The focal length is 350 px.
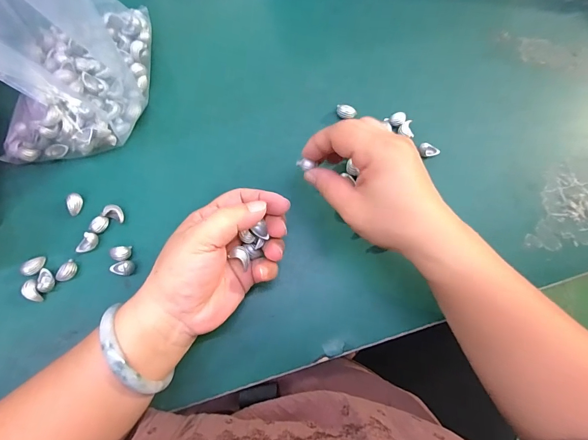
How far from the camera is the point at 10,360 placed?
0.267 metres

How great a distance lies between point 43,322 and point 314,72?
0.342m

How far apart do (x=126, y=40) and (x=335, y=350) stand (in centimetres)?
34.7

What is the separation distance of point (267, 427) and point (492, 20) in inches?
17.60

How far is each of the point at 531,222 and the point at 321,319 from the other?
0.712ft

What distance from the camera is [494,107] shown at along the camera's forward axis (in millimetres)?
363

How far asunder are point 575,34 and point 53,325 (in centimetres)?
59.2

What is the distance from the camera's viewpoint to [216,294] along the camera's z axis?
24.2 cm

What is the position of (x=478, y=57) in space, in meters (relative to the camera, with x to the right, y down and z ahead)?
(0.191, -0.170, 0.374)

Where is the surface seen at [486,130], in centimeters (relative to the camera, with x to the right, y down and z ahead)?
(19.2, -8.9, 36.0)

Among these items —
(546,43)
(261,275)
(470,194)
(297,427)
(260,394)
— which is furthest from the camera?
(546,43)

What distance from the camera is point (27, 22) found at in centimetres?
30.0

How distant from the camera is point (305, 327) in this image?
0.297 m

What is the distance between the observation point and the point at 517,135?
35.8 cm

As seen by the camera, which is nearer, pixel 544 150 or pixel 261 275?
pixel 261 275

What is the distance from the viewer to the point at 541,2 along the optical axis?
39.5 cm

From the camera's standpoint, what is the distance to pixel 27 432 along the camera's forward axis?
197mm

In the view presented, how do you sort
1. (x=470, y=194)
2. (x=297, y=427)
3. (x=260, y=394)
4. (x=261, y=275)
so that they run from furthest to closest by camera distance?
(x=470, y=194)
(x=260, y=394)
(x=261, y=275)
(x=297, y=427)

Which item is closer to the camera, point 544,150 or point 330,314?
point 330,314

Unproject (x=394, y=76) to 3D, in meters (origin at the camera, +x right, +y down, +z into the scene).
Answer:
(0.102, -0.146, 0.361)

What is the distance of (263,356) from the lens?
290 mm

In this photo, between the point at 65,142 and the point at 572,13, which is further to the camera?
the point at 572,13

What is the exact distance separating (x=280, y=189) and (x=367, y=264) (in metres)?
0.106
